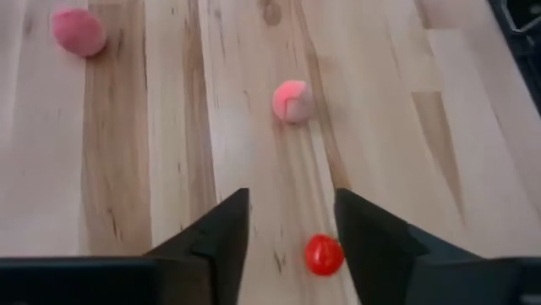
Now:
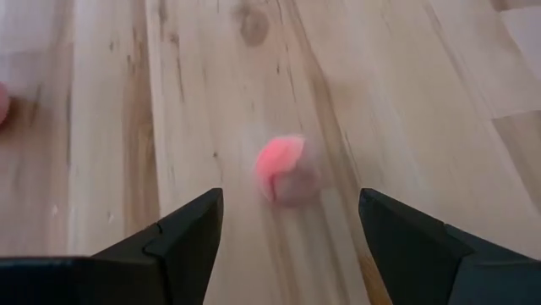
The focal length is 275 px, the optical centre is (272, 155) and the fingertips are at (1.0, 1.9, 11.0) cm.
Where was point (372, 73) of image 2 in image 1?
[344, 54]
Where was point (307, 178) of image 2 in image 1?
[305, 104]
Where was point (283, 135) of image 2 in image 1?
[291, 80]
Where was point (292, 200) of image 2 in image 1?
[294, 118]
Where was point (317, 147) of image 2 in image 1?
[308, 94]
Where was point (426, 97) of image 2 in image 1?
[375, 73]
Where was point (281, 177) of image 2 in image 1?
[290, 101]
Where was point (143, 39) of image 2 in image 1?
[195, 9]
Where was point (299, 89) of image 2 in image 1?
[299, 58]
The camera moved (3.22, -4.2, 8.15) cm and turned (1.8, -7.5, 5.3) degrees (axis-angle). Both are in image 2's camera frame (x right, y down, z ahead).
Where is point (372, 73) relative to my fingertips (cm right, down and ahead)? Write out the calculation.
In image 1: (344, 54)
Lens distortion: small
Without the rotation = (344, 54) rotated by (-1.8, 7.5, -5.3) degrees = (373, 52)
Shift in y = 52 - 73 = -21 px
Pixels from centre = 52 - 155 = -103 px
Depth = (focal length * move down - pixels from centre * move ahead) / shift = (275 * (-4.2) - (-103) * 8.15) / (-21) = (-1155 - (-839.45)) / (-21) = -315.55 / (-21) = 15.0 cm
Right of the camera = (x - centre x) * depth / focal length = (372 - 272) * 15.0 / 275 = 5.5 cm
Down from the camera = (y - centre y) * depth / focal length = (73 - 155) * 15.0 / 275 = -4.5 cm
Offset = (right, down, depth) - fingertips = (5.5, -4.5, 15.0) - (1.0, 1.9, 11.0) = (4.5, -6.4, 4.0) cm
If I closed now, would that point be between the fingertips? no
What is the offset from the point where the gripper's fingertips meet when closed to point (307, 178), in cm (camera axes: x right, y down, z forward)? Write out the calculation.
In image 1: (305, 104)
Lens distortion: small
Without the rotation = (305, 104) rotated by (-1.8, 7.5, -5.3) degrees = (337, 107)
Shift in y = 107 - 178 = -71 px
Pixels from centre = 107 - 155 = -48 px
Depth = (focal length * move down - pixels from centre * move ahead) / shift = (275 * (-4.2) - (-48) * 8.15) / (-71) = (-1155 - (-391.2)) / (-71) = -763.8 / (-71) = 10.8 cm
Right of the camera = (x - centre x) * depth / focal length = (307 - 272) * 10.8 / 275 = 1.4 cm
Down from the camera = (y - centre y) * depth / focal length = (178 - 155) * 10.8 / 275 = 0.9 cm
Offset = (right, down, depth) - fingertips = (1.4, 0.9, 10.8) - (1.0, 1.9, 11.0) = (0.4, -1.0, -0.2) cm
If I closed now, would that point be between the fingertips? yes
